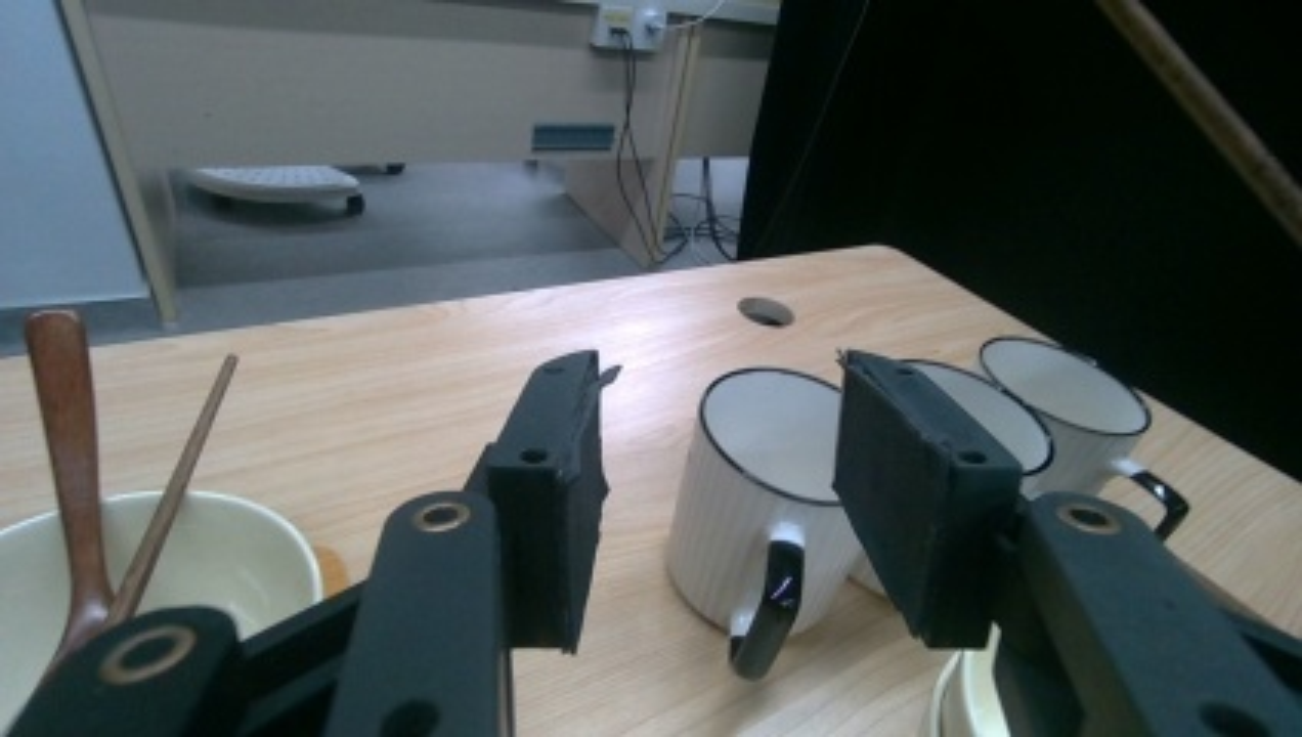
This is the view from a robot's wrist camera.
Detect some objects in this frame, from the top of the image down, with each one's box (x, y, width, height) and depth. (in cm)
- white chair base: [190, 166, 175, 49], 172.2 cm
- wooden spoon: [25, 310, 89, 366], 23.4 cm
- white mug: [980, 338, 208, 199], 36.0 cm
- wooden chopstick: [104, 353, 132, 277], 20.0 cm
- white mug: [851, 359, 202, 234], 32.4 cm
- white mug: [666, 368, 197, 311], 26.2 cm
- white bowl: [0, 491, 322, 234], 24.1 cm

